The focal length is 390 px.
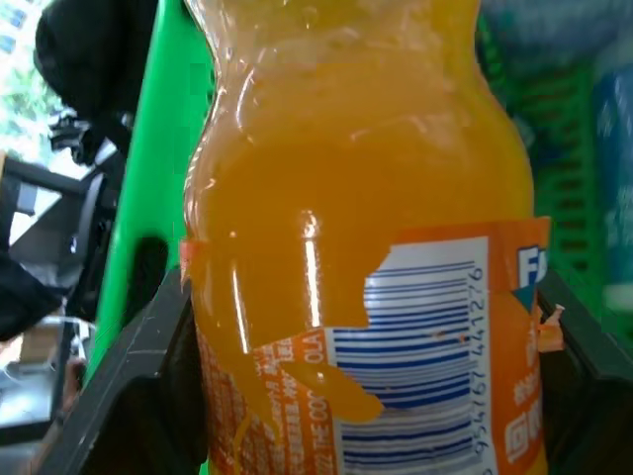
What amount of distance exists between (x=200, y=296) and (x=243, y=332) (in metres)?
0.011

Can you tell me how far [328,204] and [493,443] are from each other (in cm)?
4.4

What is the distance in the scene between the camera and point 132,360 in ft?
0.199

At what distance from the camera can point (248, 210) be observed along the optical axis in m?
0.059

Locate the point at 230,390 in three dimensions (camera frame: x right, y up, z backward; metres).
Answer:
(-0.014, -0.024, -0.062)

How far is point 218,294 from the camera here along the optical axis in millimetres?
61

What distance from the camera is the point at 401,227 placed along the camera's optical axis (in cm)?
5.6

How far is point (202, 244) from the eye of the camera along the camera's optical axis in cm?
6.4

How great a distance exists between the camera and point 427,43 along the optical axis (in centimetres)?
6.1

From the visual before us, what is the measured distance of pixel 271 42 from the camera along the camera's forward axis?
6.4cm

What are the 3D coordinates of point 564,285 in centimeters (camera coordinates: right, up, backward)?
(4.7, -0.9, -7.4)

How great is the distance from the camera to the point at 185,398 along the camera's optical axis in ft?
0.211

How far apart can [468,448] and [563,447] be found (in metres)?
0.018

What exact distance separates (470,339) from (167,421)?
48mm
